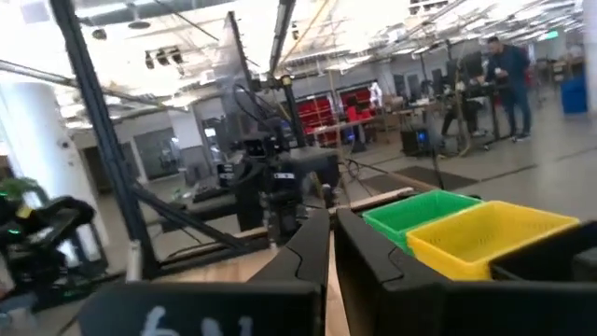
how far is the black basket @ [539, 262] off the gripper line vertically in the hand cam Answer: down: 14.4 cm
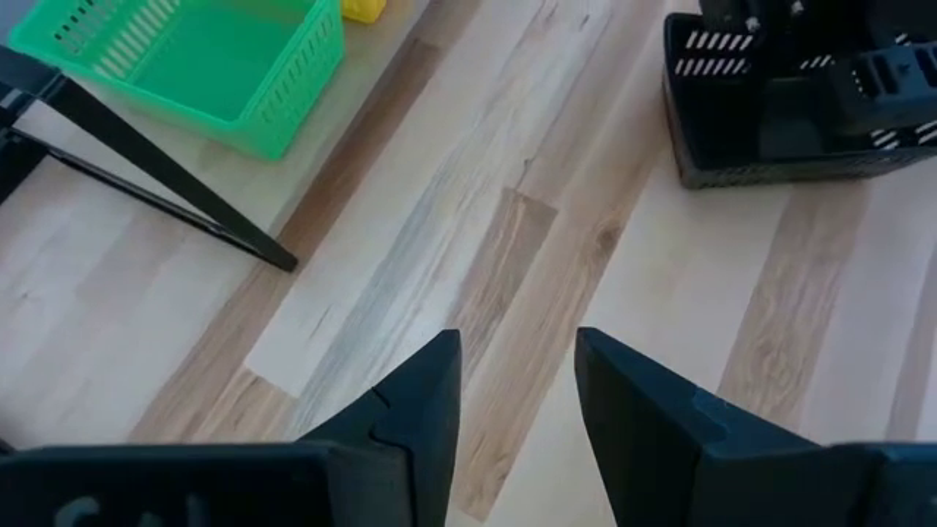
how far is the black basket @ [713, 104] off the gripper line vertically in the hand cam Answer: up: 5.1 cm
